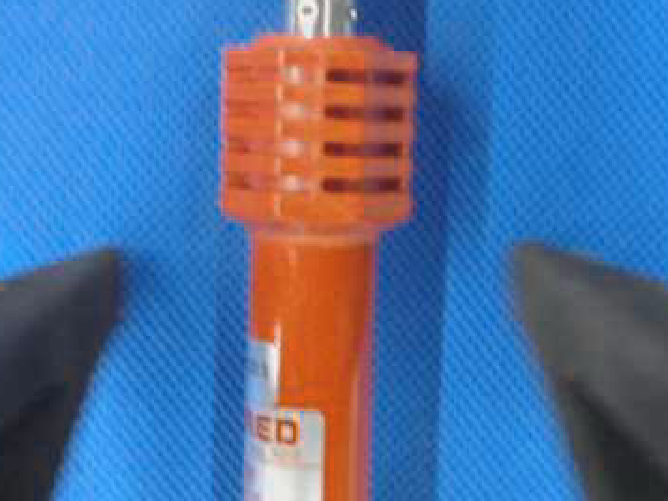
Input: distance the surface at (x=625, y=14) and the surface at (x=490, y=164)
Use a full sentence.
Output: The 3D distance between the surface at (x=625, y=14) and the surface at (x=490, y=164) comes to 2.6cm.
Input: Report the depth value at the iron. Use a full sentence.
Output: The iron is at a depth of 14.2cm.
